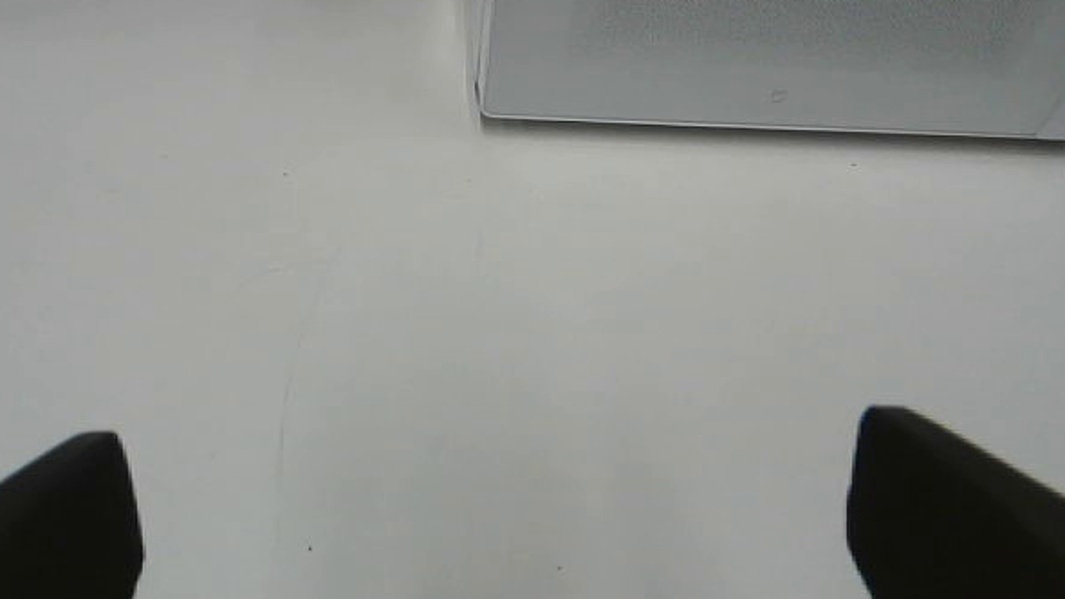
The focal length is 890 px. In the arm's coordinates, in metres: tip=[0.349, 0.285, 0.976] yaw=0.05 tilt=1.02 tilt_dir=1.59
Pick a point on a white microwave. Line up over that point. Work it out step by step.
White microwave: at (771, 4)
Going straight down, the gripper lands: below the image
Offset right in the image ≈ 0.163 m
Offset up in the image ≈ 0.369 m
Image right, in the arm's axes = (cos(yaw), sin(yaw)) = (cos(0.05), sin(0.05)) = (0.999, 0.050)
Image up, in the arm's axes = (-sin(yaw), cos(yaw)) = (-0.050, 0.999)
Move = offset right × image right + offset up × image up = 0.163 × (0.999, 0.050) + 0.369 × (-0.050, 0.999) = (0.144, 0.377) m
New position = tip + move = (0.349, 0.285) + (0.144, 0.377) = (0.493, 0.662) m
Distance to move = √(0.144² + 0.377²) = 0.404 m
Already lined up (within 0.02 m)? 0.404 ≥ 0.02, so no
